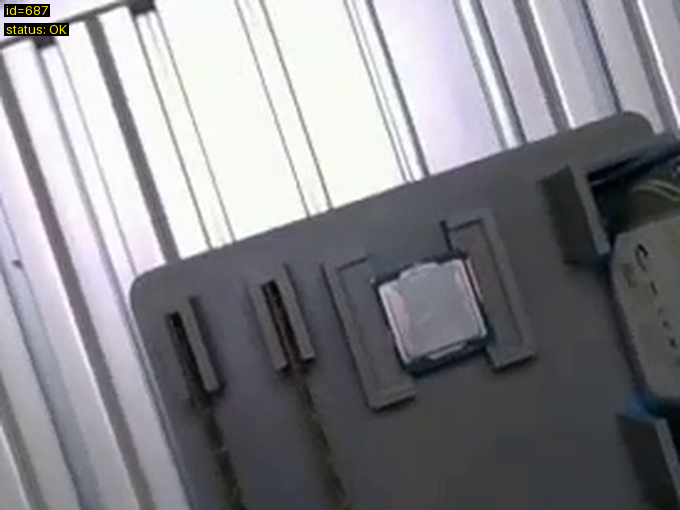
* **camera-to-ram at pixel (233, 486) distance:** 362 mm.
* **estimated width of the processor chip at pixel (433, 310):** 33 mm.
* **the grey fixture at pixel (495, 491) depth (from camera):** 364 mm.
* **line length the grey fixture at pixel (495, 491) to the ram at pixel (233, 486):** 97 mm.
